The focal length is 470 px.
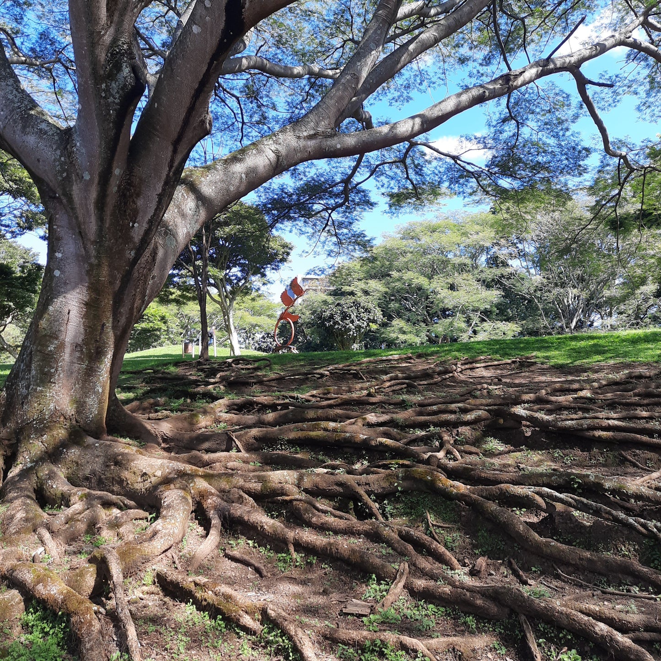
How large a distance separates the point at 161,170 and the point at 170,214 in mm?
512

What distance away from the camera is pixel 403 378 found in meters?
7.17

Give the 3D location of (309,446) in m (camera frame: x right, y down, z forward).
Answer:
(-0.20, 1.11, 4.50)

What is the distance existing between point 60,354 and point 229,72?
5.60 meters

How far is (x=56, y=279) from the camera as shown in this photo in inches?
152

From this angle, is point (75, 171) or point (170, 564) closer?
point (170, 564)

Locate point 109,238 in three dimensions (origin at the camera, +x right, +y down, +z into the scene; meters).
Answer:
(-1.77, -0.74, 3.77)

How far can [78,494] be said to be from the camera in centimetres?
337

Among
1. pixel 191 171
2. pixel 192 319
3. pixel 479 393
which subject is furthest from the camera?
pixel 192 319

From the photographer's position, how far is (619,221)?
10.1 metres

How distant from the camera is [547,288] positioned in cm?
2331

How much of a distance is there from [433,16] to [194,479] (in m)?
7.75

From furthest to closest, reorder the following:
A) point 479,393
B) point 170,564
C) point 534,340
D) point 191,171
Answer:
point 534,340 → point 479,393 → point 191,171 → point 170,564

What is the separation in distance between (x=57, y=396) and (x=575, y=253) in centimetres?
1142

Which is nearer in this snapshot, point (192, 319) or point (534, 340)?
point (534, 340)

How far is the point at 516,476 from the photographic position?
331 cm

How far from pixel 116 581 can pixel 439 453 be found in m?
2.57

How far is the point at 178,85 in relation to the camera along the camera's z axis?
353cm

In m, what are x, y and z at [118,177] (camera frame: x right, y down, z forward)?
(-1.66, -1.19, 3.68)

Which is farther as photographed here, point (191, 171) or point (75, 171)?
point (191, 171)

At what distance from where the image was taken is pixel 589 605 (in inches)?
82.7

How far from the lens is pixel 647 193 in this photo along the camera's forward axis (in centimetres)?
1102

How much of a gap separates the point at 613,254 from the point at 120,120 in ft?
56.4
